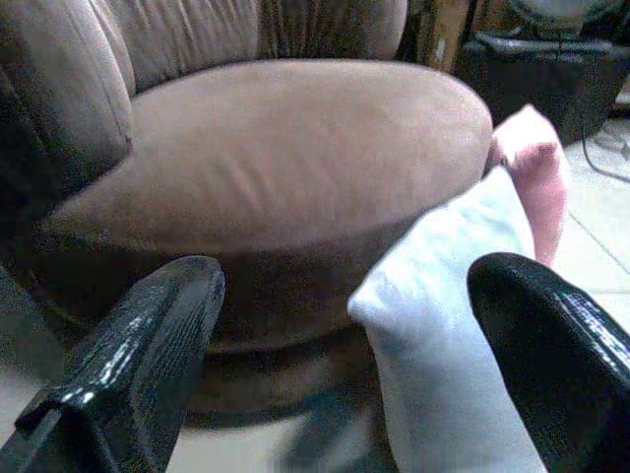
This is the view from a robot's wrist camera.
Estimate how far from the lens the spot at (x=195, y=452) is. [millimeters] 574 millimeters
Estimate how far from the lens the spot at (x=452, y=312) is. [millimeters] 357 millimeters
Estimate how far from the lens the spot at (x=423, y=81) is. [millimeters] 658 millimeters
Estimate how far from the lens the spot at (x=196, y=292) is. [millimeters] 83 millimeters
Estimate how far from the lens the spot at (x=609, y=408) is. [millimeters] 60 millimeters
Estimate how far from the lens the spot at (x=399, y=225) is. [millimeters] 428 millimeters
